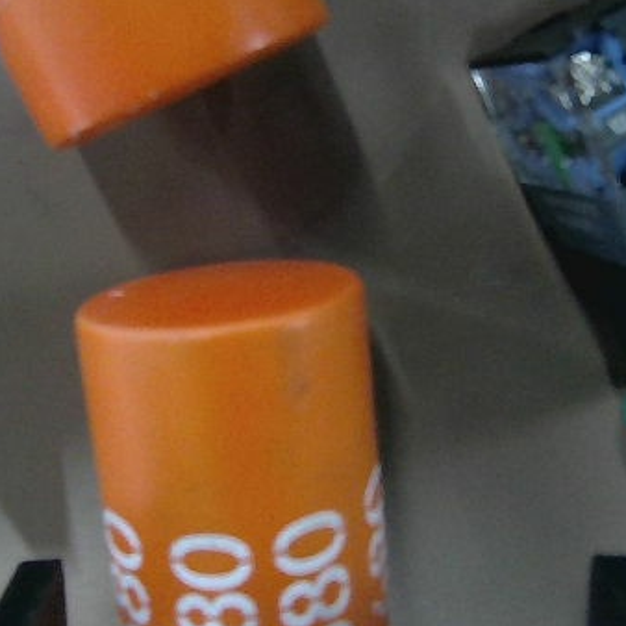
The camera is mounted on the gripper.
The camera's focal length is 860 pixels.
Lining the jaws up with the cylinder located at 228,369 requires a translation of seventeen millimetres to the left and forty-eight millimetres up.
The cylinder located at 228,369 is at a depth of one hundred fifteen millimetres.
